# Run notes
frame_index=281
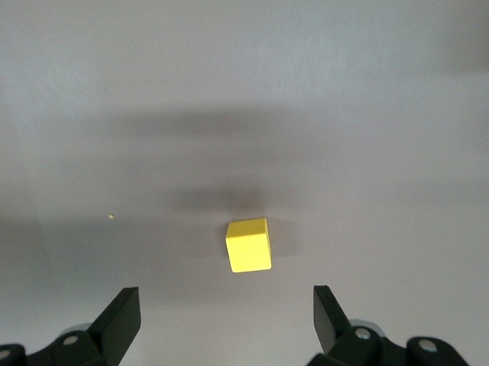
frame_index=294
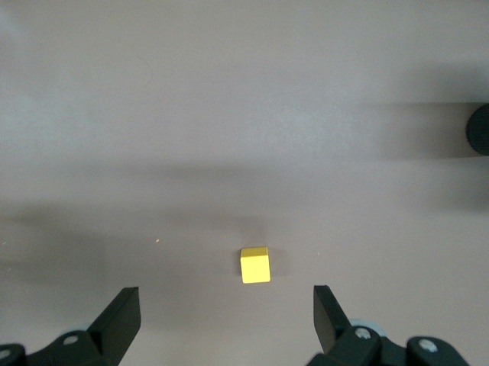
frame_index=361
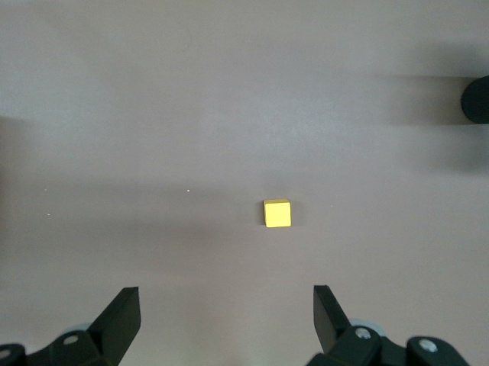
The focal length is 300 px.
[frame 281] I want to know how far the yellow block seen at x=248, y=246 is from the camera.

It's about 36.5 cm away.

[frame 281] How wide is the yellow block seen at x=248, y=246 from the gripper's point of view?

Around 5.5 cm across.

